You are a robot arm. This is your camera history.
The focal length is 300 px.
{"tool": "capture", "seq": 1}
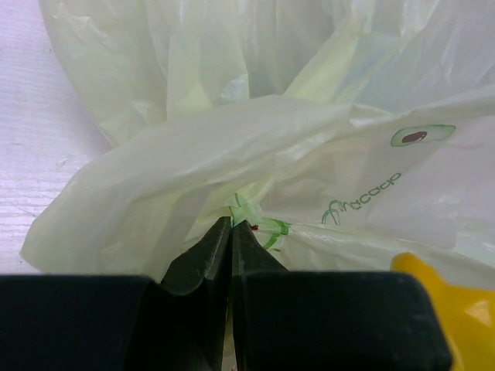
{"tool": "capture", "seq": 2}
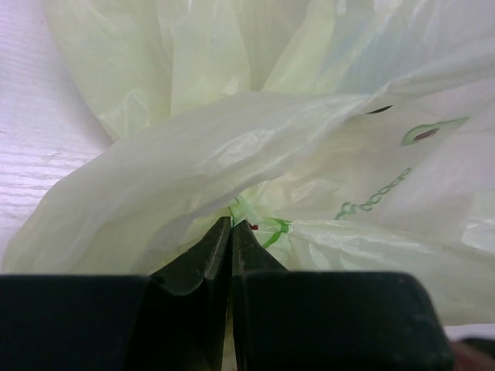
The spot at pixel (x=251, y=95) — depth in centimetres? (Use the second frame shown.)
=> 16.9
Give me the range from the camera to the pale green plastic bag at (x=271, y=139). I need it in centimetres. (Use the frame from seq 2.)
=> 15.5
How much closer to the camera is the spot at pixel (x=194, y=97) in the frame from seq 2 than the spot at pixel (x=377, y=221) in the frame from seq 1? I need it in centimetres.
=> 4.8
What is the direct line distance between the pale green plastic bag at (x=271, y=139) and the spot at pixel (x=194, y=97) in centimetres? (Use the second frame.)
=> 5.1
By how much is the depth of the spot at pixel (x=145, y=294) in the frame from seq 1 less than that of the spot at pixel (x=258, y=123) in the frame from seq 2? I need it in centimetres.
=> 12.2
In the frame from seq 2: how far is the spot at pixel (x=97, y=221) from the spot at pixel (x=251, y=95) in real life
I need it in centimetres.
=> 10.4
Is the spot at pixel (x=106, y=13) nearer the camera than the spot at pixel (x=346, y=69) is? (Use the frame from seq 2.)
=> Yes.
